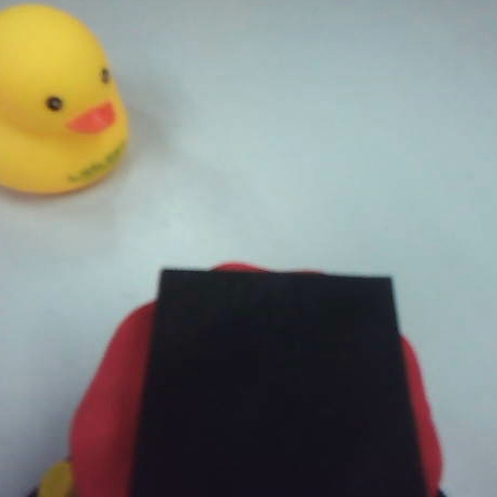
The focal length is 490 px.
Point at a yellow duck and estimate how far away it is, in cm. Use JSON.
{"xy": [34, 119], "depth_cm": 10.7}
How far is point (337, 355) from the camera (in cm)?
6.6
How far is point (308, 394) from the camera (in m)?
0.063
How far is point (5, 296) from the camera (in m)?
0.109
